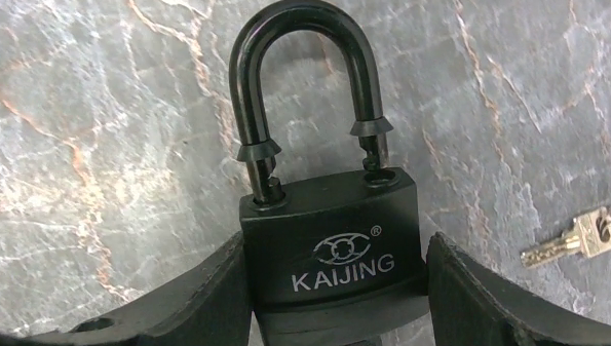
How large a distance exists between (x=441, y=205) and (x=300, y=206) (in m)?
0.063

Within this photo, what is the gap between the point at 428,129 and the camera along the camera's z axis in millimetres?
155

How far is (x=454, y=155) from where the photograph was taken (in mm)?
158

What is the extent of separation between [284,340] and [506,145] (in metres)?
0.105

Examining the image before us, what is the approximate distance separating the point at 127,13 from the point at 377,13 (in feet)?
0.250

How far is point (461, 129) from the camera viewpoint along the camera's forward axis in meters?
0.157

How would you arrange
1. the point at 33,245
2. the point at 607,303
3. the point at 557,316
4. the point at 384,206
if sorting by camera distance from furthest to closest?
the point at 607,303 → the point at 33,245 → the point at 384,206 → the point at 557,316

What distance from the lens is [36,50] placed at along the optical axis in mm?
137

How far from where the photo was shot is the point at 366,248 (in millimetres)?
128

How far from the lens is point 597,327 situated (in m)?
0.069

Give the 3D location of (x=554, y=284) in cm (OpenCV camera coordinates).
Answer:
(10.5, 4.7, 17.5)

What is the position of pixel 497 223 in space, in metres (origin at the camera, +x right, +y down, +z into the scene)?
(0.075, 0.020, 0.166)

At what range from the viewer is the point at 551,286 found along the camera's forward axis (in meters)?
0.176

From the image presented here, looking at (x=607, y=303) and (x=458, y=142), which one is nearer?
(x=458, y=142)

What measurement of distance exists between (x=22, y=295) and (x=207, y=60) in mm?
98

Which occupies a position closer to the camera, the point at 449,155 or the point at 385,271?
the point at 385,271

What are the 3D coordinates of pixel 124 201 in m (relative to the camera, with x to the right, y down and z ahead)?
(-0.058, 0.009, 0.149)

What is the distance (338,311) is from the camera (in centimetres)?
13.2

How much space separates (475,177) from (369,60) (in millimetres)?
68

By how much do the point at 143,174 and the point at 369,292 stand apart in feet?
0.265

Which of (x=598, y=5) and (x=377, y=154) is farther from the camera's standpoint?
(x=598, y=5)

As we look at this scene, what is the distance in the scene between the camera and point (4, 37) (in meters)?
0.136

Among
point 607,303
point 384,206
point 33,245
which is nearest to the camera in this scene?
point 384,206
